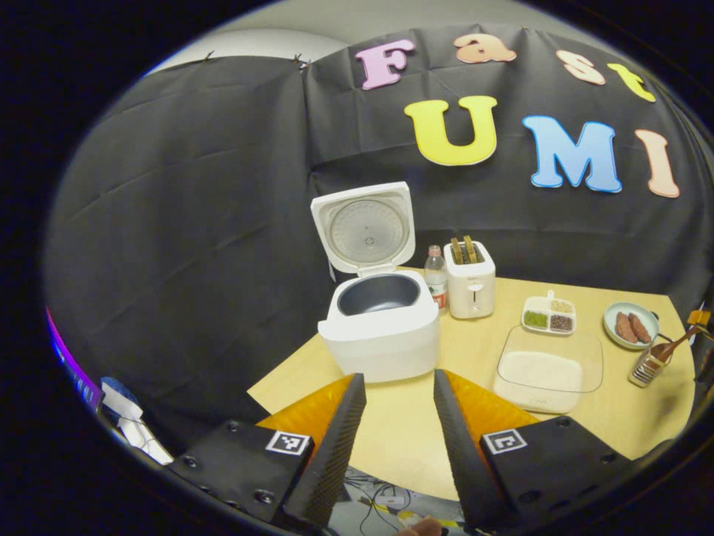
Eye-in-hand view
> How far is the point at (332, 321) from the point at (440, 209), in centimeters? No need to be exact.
69 centimeters
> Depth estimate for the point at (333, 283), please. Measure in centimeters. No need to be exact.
131 centimeters
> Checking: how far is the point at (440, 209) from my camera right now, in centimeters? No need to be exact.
88 centimeters
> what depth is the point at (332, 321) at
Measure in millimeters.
467 millimeters
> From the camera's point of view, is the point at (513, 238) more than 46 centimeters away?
Yes
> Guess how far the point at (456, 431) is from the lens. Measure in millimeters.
68 millimeters
